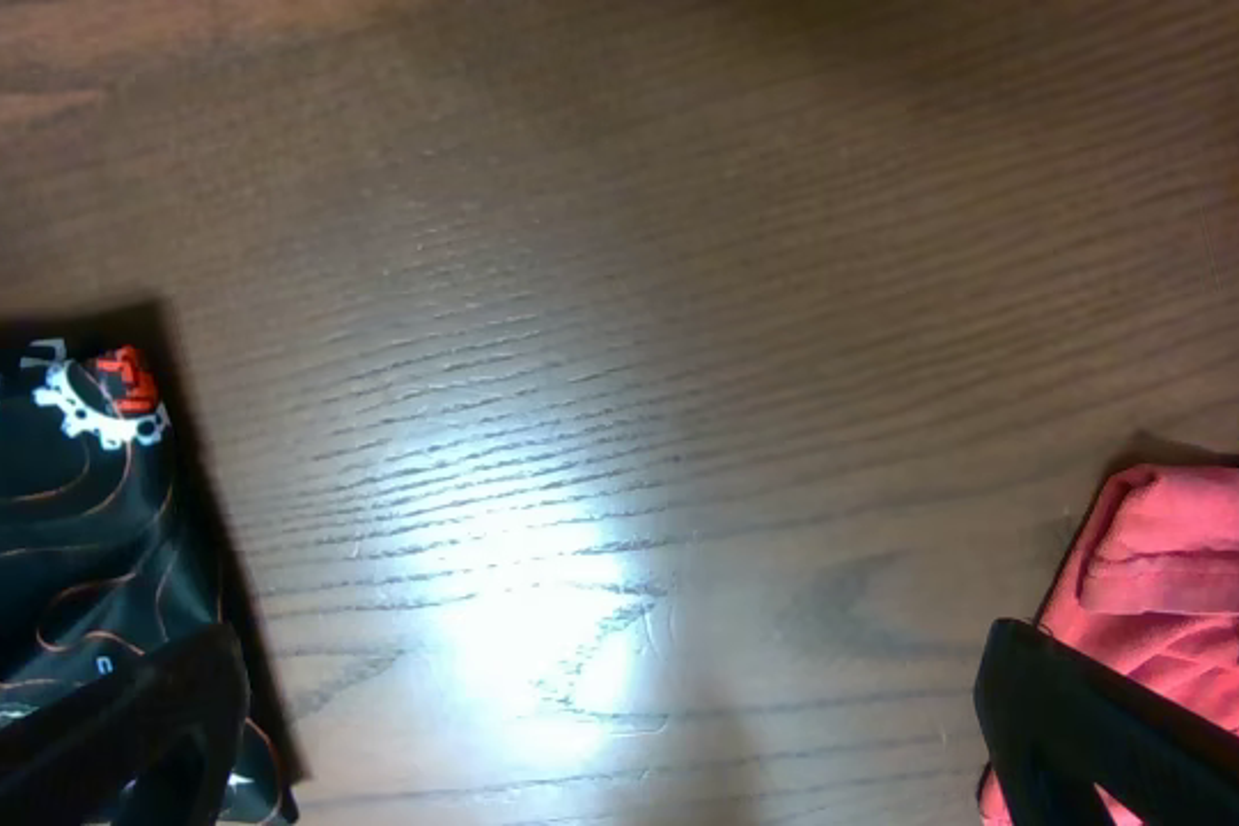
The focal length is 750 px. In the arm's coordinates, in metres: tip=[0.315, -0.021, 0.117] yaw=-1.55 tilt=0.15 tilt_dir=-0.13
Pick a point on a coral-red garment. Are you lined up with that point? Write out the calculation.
Coral-red garment: pixel (1201, 586)
Where the gripper would land: (598, 407)
Offset right in the picture ≈ 0.181 m
Offset up in the picture ≈ -0.051 m
Picture right, in the arm's axes = (cos(yaw), sin(yaw)) = (cos(-1.55), sin(-1.55)) = (0.021, -1.000)
Picture up, in the arm's axes = (-sin(yaw), cos(yaw)) = (1.000, 0.021)
Move = offset right · picture right + offset up · picture up = 0.181 · (0.021, -1.000) + (-0.051) · (1.000, 0.021) = (-0.047, -0.182) m
New position = tip + move = (0.315, -0.021) + (-0.047, -0.182) = (0.268, -0.203) m
Length of the move = √((-0.047)² + (-0.182)²) = 0.188 m
Lined up (within 0.02 m)? 0.188 ≥ 0.02, so no
